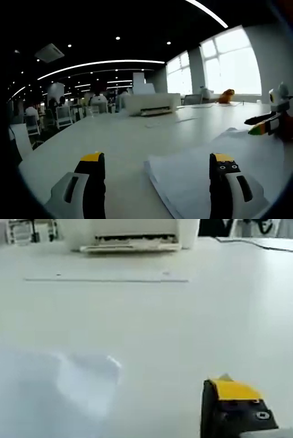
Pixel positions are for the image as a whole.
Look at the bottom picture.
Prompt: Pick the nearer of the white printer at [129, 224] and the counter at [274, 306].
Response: The counter

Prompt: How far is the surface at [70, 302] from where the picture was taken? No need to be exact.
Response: 0.30 m

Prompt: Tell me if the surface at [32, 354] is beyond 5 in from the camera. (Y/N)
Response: Y

